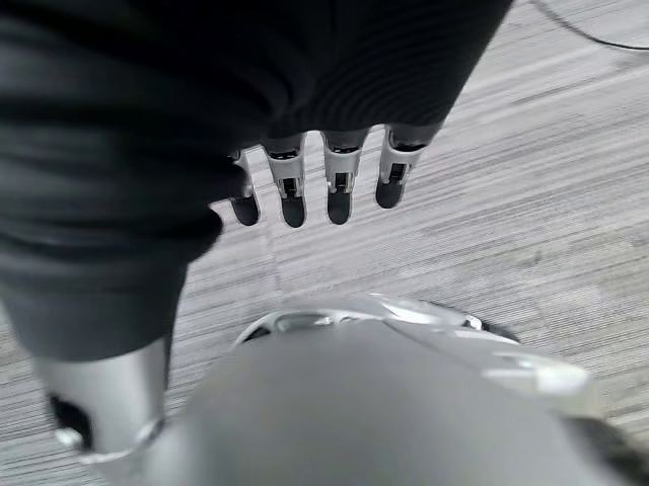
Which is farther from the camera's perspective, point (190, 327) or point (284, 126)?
point (190, 327)

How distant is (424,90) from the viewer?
0.079 metres

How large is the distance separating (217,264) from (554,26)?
909mm

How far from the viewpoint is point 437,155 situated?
684 mm

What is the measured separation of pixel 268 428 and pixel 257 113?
138mm

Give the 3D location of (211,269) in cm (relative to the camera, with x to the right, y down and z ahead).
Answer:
(-22.5, 2.4, 76.4)

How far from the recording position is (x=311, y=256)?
2.316 feet

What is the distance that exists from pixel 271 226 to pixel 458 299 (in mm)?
425

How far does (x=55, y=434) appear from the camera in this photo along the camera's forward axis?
787 mm

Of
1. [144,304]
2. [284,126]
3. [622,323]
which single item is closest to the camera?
[144,304]

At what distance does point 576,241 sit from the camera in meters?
0.584

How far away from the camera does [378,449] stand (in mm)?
142

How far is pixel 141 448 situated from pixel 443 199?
686mm

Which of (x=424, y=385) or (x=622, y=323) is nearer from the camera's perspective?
(x=424, y=385)

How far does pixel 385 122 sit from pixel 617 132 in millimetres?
789

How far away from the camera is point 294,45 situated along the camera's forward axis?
0.163 feet

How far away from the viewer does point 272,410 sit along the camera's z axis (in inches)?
4.86

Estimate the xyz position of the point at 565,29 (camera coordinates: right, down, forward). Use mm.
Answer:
(554, -492, 674)

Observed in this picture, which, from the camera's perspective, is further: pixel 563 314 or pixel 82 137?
pixel 563 314

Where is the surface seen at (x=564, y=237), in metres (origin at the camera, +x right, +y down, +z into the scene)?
(0.474, -0.041, 0.590)

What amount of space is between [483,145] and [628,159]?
250 millimetres

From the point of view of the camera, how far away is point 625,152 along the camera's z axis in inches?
23.27

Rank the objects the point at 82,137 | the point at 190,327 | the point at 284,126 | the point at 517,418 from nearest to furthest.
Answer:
the point at 82,137
the point at 284,126
the point at 517,418
the point at 190,327
